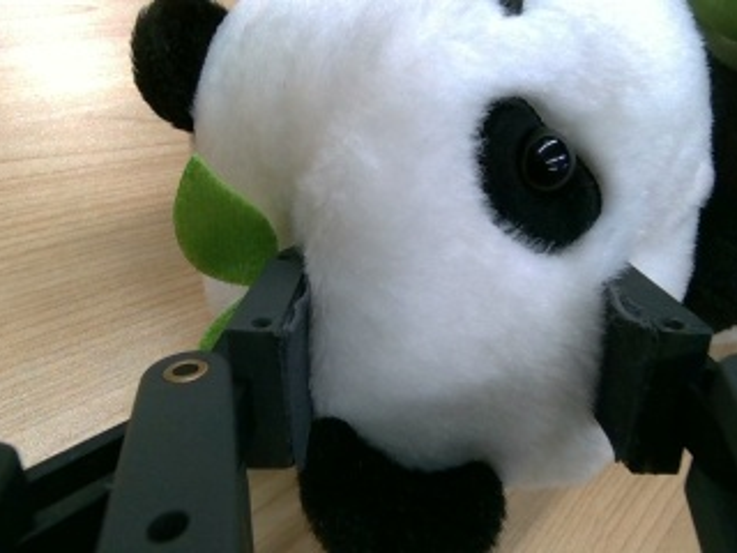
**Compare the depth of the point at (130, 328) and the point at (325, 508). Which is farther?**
point at (130, 328)

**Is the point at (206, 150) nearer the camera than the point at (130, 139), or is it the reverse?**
point at (206, 150)

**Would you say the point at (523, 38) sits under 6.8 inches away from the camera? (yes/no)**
Yes.

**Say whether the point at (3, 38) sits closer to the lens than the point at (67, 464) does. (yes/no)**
No.

